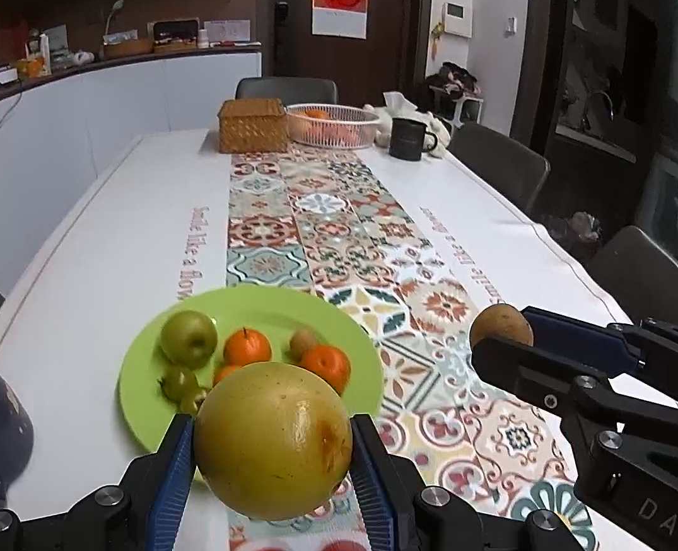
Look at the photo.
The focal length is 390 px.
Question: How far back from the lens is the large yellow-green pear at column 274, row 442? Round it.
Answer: 3 inches.

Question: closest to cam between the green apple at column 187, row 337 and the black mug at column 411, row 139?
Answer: The green apple.

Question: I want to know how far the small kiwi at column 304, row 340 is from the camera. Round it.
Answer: 13 inches.

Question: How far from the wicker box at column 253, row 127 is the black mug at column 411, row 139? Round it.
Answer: 15 inches.

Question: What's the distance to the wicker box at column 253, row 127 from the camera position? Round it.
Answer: 33 inches.

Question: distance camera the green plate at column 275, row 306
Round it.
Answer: 15 inches.

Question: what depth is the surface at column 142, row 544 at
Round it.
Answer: 2 inches.

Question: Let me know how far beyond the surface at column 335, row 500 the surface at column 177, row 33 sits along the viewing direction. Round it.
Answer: 55 inches.

